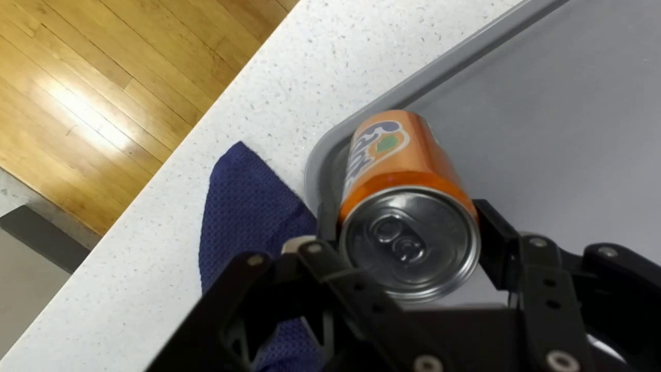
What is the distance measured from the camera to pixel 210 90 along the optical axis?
1119 mm

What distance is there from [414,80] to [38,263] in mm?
1423

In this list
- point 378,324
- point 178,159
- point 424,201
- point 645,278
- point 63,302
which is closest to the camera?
point 378,324

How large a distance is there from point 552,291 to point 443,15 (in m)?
0.224

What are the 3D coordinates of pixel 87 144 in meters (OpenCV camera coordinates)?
(-0.789, -0.132, 1.217)

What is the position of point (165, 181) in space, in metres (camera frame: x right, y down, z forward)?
(-0.142, -0.004, 0.322)

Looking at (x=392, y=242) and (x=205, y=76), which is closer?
(x=392, y=242)

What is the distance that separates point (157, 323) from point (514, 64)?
39.7 centimetres

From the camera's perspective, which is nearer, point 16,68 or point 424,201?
point 424,201

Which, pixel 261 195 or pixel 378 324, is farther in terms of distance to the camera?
pixel 261 195

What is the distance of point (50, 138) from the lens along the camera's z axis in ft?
3.974

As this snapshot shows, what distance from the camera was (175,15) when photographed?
3.403ft

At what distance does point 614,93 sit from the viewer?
0.271 meters

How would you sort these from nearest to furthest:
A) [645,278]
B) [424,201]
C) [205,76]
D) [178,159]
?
[645,278]
[424,201]
[178,159]
[205,76]

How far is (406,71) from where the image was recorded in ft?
0.920

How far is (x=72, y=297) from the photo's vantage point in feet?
1.238

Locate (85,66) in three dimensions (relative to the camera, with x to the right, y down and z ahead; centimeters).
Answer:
(-72.6, -35.1, 111.0)

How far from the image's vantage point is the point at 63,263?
128.0cm

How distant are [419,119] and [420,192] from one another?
0.078 meters

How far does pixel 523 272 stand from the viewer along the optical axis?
3.98 inches

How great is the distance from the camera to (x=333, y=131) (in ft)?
0.947

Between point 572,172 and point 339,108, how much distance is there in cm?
18.8

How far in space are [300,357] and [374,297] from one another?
0.248 metres
